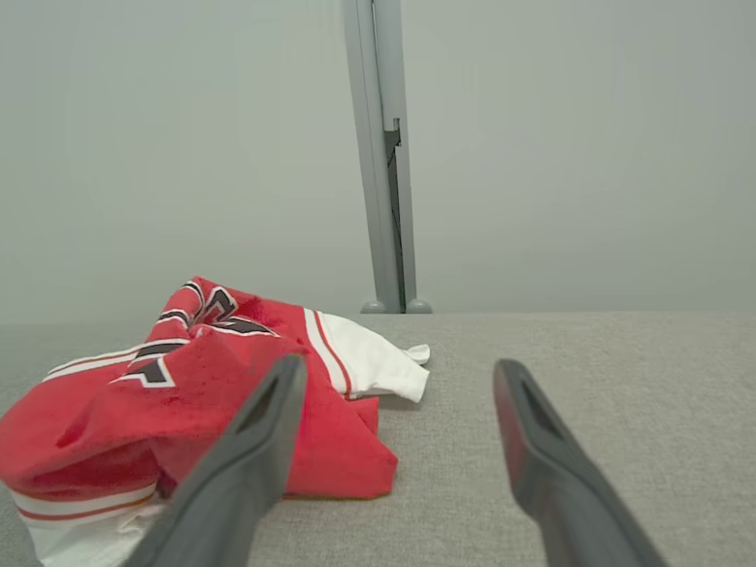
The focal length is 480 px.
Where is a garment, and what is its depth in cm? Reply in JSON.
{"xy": [107, 433], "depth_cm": 17.5}
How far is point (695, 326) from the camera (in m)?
0.378
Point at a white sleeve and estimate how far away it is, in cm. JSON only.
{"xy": [374, 370], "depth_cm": 29.4}
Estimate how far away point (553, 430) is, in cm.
8.6
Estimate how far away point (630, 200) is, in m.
0.613
